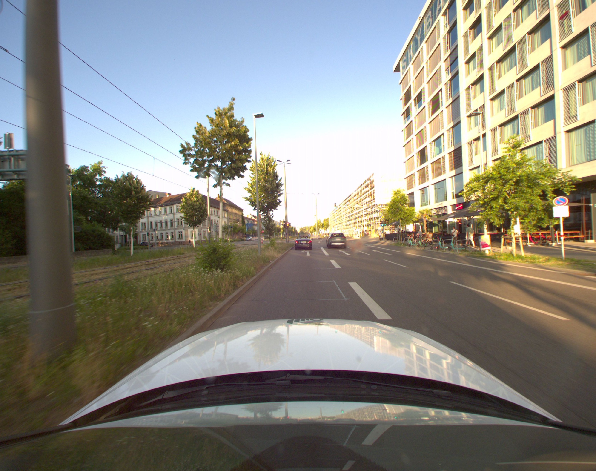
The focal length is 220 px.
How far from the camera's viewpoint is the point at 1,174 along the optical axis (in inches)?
517

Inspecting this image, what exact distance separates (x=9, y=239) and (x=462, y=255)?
121ft

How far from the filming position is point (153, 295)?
16.4 ft

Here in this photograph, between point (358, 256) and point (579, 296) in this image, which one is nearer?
point (579, 296)

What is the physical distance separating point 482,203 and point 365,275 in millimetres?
10165

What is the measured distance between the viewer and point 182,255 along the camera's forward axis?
19210 mm

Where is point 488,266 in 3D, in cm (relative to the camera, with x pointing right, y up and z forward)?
(823, -139, 982)

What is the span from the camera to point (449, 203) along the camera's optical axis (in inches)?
1191

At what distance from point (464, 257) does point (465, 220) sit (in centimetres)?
1717

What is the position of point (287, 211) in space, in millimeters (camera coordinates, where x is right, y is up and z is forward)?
(-2275, 3351, 33563)

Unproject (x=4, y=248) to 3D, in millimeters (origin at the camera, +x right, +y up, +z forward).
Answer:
(-25262, -1172, 18914)

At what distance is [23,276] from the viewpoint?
29.9ft

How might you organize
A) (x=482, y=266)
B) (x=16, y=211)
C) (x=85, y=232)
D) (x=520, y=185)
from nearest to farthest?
(x=482, y=266), (x=520, y=185), (x=16, y=211), (x=85, y=232)

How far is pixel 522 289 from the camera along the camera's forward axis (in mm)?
5799

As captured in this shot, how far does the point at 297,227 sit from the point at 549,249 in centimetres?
5186

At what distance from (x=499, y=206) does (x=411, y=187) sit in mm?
30813

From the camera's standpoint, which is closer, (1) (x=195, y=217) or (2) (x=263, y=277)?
(2) (x=263, y=277)

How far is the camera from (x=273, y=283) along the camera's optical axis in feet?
22.9

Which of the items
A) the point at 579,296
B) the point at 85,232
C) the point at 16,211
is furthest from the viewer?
the point at 85,232

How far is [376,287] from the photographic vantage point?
620cm

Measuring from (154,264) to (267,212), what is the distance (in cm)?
852

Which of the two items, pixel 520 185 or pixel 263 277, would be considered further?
pixel 520 185

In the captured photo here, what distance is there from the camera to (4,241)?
61.8 feet
